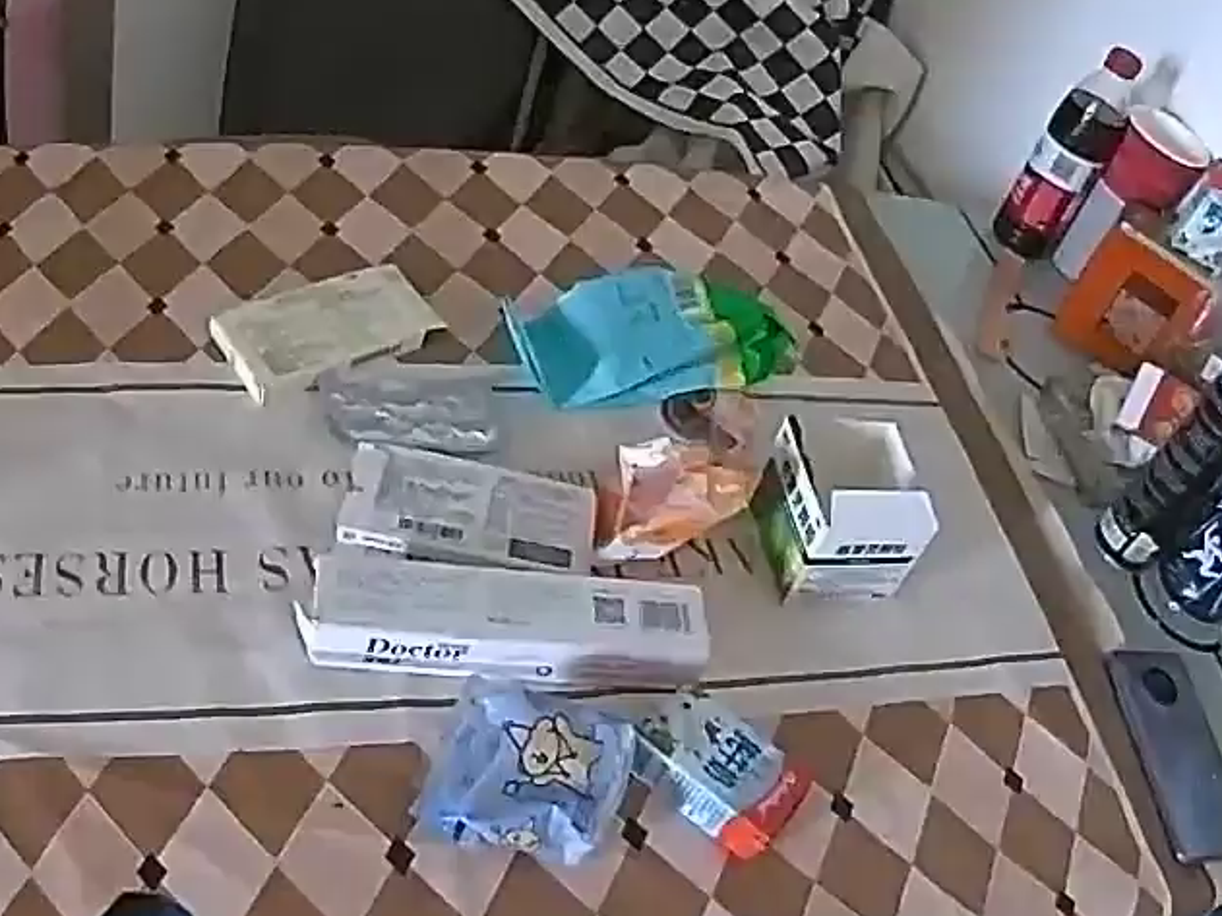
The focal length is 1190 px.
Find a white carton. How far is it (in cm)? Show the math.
Location: (384, 612)
Edge pixels: (295, 604), (708, 633)
Size in pixels = sqrt((708 - 295)**2 + (633 - 604)**2) = 414 px
True size ~ 21.4 cm
Depth = focal length * true size / size in pixels = 1190 * 21.4 / 414 = 61.5 cm
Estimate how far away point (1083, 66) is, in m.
1.101
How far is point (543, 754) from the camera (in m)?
0.549
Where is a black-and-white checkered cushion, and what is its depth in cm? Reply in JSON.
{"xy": [717, 10], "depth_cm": 132.8}
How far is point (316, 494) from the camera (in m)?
0.643
